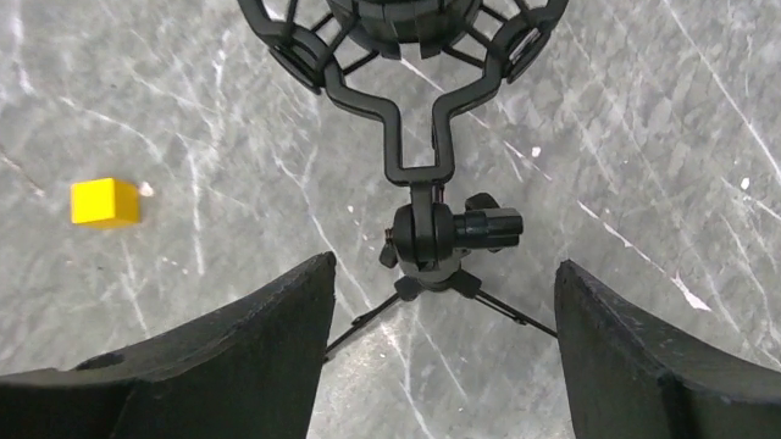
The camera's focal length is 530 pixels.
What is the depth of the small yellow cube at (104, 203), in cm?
32.4
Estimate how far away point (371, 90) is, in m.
0.361
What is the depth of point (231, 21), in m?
0.369
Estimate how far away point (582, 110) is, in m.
0.361
